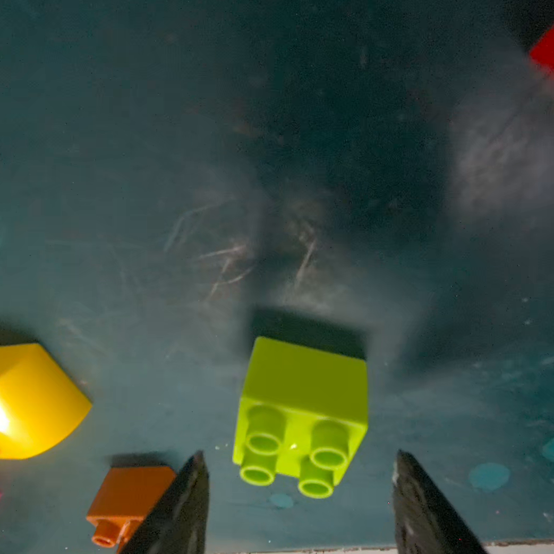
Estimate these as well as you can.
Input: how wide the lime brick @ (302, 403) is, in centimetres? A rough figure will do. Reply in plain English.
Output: Width-wise, the lime brick @ (302, 403) comes in at 3 centimetres.
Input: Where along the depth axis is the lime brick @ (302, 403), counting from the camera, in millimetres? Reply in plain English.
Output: Measured from the camera, the lime brick @ (302, 403) is 85 millimetres away.
